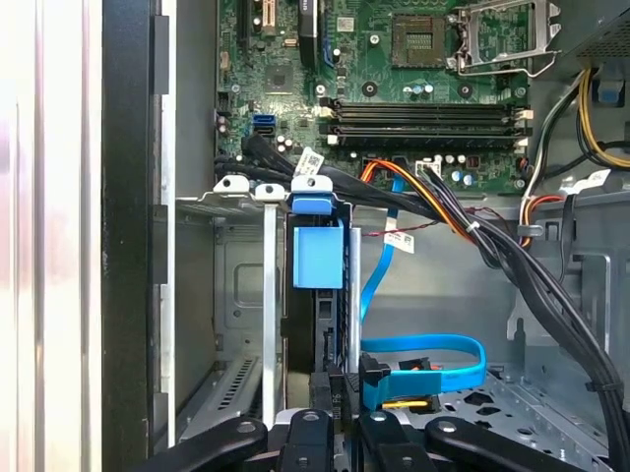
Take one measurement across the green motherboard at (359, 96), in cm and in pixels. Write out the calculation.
True span ≈ 24.1 cm
Edge pixels: (219, 96), (527, 96)
Span in pixels = 527 − 219 = 308 px
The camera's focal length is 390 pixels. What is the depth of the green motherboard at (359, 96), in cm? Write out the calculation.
Distance = focal length × true span ÷ span in pixels = 390 × 24.1 ÷ 308 = 30.5 cm
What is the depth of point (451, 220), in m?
0.253
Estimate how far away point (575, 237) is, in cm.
24.8
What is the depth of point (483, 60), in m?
0.303
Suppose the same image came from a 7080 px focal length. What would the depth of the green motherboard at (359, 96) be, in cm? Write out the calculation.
Distance = focal length × true span ÷ span in pixels = 7080 × 24.1 ÷ 308 = 554.0 cm
